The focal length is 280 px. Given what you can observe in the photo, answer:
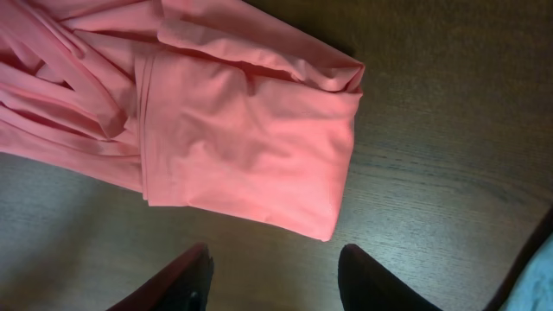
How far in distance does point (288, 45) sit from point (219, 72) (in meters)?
0.062

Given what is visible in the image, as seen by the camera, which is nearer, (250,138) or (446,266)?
(250,138)

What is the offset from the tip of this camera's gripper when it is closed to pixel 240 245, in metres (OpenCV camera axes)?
(-0.037, 0.066, 0.216)

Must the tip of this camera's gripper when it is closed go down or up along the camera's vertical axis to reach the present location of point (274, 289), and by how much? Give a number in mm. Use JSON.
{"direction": "down", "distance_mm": 123}

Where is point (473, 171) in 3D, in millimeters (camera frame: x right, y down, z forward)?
(189, 16, 263)

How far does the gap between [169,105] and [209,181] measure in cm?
7.5

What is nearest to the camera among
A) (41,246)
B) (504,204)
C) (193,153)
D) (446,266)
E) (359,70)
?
(359,70)

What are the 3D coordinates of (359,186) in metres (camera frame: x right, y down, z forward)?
(0.084, 0.031, 0.278)

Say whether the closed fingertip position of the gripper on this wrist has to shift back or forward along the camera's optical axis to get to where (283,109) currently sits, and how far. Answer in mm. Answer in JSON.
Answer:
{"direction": "forward", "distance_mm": 133}

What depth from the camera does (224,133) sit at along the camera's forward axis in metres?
0.241

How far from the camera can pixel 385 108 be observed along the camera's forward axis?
25.3cm

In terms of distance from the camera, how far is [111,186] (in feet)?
0.996

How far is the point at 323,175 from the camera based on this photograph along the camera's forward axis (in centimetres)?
24.3

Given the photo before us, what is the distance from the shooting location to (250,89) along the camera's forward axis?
0.756 feet

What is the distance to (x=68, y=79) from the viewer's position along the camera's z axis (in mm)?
248

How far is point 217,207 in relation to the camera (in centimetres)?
26.9

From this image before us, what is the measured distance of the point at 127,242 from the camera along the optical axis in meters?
0.324

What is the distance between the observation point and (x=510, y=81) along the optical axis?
0.238m

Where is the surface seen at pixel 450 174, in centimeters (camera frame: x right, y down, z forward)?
(16.9, 1.9, 26.6)

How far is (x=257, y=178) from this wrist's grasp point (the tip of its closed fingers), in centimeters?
15.7

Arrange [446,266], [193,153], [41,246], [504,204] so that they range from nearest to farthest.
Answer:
1. [193,153]
2. [504,204]
3. [446,266]
4. [41,246]

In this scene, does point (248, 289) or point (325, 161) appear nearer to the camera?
point (325, 161)

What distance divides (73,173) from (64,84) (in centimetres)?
10.1

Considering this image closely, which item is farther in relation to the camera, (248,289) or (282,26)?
(248,289)

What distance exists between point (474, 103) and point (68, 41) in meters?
0.358

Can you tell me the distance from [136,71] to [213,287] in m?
0.252

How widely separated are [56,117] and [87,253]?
0.171 meters
